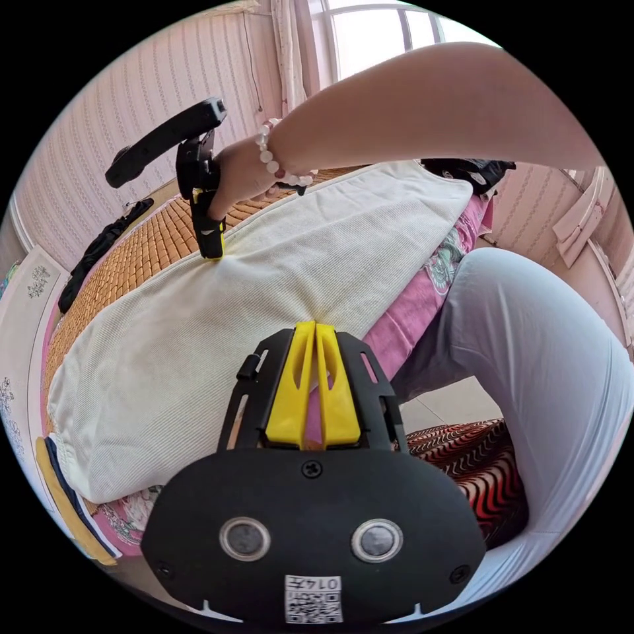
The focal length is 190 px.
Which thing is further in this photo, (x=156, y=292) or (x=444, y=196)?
(x=444, y=196)

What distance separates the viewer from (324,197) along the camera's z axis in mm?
351

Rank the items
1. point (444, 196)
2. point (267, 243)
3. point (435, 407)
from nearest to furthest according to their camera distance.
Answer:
point (267, 243) < point (444, 196) < point (435, 407)

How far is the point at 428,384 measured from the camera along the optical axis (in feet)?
1.212

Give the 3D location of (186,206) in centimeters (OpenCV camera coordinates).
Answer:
(-52.9, -46.6, 54.1)

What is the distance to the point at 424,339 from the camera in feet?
1.069

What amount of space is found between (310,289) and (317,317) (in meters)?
0.037

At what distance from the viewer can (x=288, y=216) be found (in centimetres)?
32.0

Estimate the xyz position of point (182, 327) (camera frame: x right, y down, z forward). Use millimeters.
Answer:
(-180, 5, 207)

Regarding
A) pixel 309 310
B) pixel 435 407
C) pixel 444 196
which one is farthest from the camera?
pixel 435 407

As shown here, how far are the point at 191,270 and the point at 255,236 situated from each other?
0.416 feet

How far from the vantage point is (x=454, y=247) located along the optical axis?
30.2cm

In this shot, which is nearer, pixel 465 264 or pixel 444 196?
pixel 465 264

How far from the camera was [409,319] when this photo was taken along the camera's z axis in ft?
0.837

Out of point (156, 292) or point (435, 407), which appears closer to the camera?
point (156, 292)

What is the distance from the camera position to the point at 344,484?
1.65 inches

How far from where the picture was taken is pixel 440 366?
324 mm

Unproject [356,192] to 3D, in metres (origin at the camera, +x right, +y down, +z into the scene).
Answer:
(0.089, -0.303, 0.365)

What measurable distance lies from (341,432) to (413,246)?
32.0 cm

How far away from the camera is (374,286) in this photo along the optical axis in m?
0.233

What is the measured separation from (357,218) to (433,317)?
0.218 metres

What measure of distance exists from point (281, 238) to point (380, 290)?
0.593ft

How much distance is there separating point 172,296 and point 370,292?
0.303 metres
